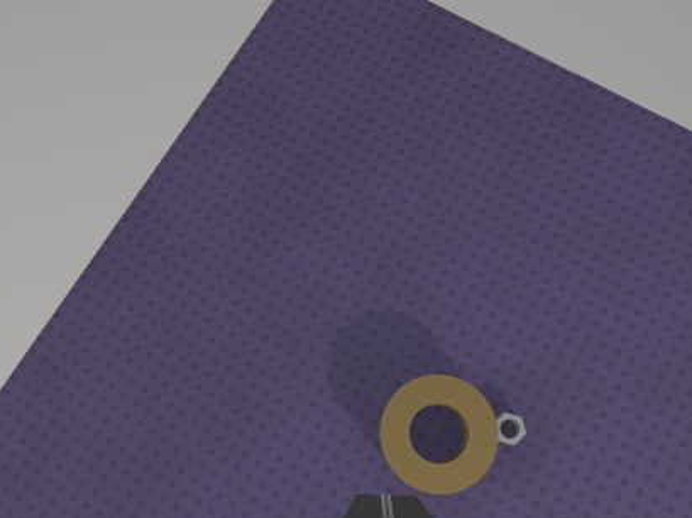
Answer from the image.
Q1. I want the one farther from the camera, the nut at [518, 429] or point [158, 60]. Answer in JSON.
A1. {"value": "point [158, 60]"}

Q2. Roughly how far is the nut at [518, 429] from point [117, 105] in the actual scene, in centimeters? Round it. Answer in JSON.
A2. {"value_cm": 129}

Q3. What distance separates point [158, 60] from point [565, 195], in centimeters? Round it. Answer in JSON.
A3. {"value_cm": 124}

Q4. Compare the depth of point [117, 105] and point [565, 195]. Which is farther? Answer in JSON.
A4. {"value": "point [117, 105]"}

